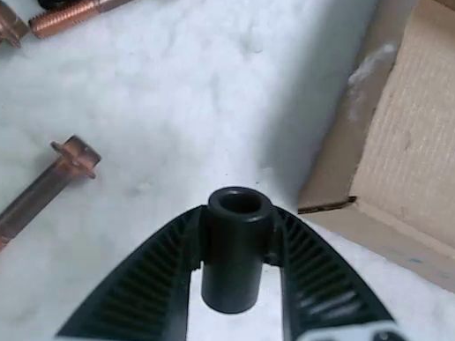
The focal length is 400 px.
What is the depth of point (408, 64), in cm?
20.4
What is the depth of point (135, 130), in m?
0.17
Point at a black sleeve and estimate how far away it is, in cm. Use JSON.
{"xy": [236, 248], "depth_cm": 11.6}
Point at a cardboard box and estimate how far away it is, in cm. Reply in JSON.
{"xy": [450, 140], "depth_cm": 19.9}
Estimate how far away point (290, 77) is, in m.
0.19
